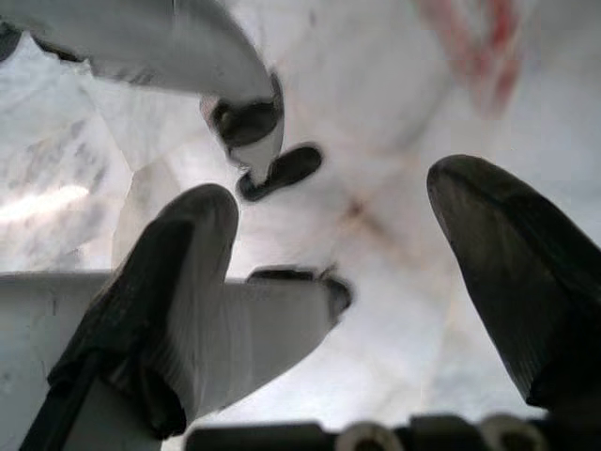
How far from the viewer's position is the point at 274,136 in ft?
1.615

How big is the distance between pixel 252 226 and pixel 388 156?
306mm

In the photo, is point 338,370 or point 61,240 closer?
point 338,370

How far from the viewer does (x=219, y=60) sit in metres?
0.346

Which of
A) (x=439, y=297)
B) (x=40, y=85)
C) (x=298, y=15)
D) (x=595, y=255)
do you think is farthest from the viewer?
(x=40, y=85)

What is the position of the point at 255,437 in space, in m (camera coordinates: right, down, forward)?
(-0.006, 0.032, 0.055)

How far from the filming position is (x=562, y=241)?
6.3 centimetres

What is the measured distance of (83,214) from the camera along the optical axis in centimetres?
92.7

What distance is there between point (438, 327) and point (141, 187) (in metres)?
0.708

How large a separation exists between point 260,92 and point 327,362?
499 millimetres

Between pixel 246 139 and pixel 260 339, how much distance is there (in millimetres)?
308

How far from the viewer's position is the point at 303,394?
0.694 metres

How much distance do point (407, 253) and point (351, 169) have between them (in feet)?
0.641

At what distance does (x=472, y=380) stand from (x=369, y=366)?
0.175m

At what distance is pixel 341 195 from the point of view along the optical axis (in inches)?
29.72

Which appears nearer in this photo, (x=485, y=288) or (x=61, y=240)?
(x=485, y=288)

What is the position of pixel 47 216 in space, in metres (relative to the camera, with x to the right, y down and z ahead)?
(-0.630, -0.004, 0.952)

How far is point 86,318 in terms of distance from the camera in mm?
68

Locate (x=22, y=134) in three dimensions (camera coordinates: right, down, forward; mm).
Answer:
(-744, -223, 1024)

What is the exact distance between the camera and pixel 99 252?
0.896 m

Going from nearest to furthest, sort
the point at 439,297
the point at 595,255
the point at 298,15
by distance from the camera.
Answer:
1. the point at 595,255
2. the point at 439,297
3. the point at 298,15

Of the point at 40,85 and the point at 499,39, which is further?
the point at 40,85

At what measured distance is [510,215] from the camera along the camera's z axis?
7.0 cm
